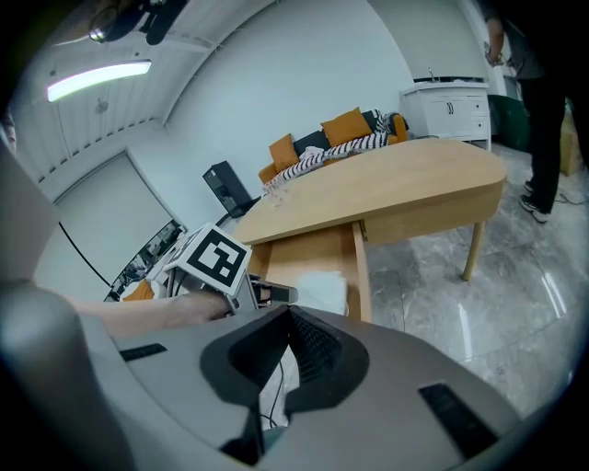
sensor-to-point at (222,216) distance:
311 cm
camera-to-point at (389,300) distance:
47 cm
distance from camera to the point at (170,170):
214 cm
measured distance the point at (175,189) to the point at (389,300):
347 cm
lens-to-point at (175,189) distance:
225 cm
